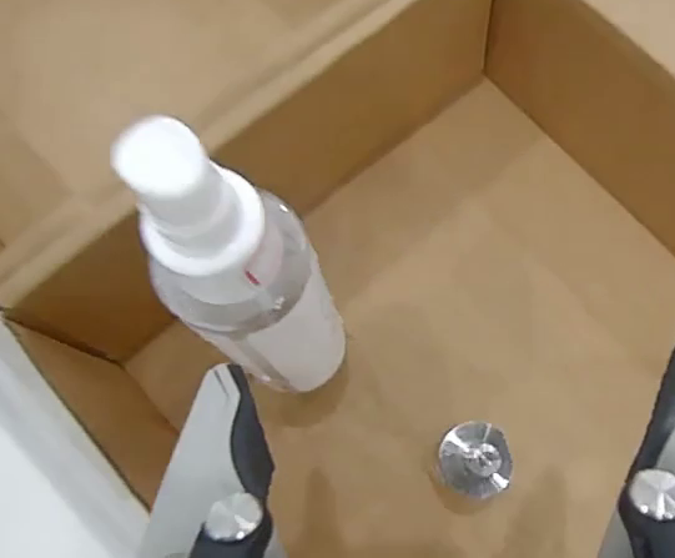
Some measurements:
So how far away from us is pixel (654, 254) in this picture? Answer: 9.4 in
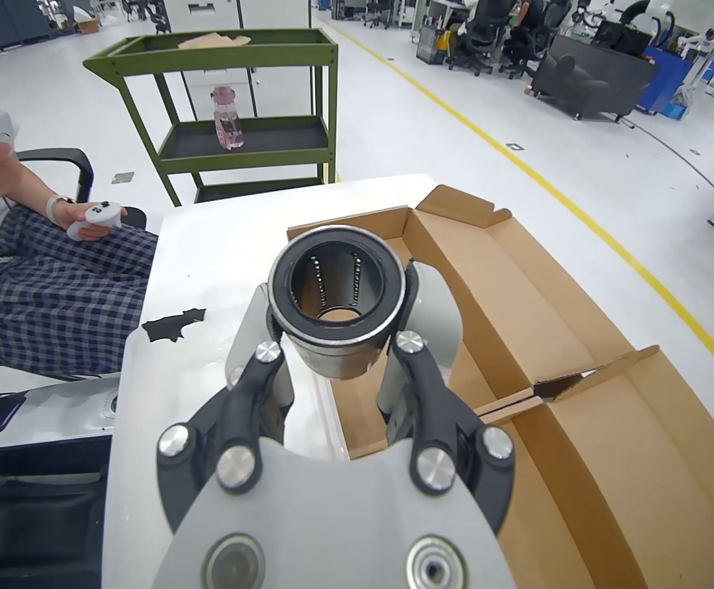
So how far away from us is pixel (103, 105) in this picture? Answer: 89.8 in
